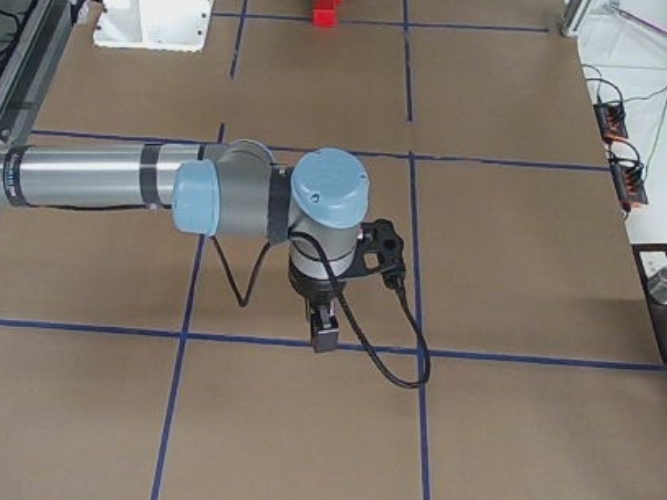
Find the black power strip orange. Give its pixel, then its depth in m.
(610, 116), 1.387 m
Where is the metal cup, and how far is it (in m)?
(666, 286), 1.085 m
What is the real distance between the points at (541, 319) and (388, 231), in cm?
48.0
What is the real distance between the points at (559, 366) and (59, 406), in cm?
81.0
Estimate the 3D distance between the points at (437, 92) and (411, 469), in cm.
77.1
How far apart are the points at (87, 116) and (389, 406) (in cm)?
84.5
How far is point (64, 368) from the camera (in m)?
0.99
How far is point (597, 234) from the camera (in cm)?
113.0
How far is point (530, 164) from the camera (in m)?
1.23
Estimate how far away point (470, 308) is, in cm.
105.2
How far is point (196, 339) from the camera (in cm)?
102.1
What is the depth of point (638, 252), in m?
1.13
